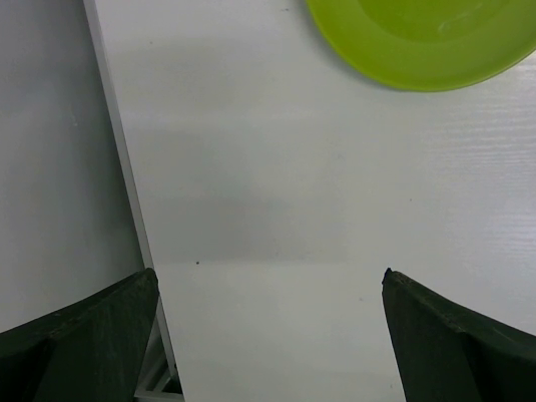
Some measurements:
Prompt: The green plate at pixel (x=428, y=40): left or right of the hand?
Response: Right.

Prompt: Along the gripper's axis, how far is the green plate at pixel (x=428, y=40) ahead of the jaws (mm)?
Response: 141 mm.

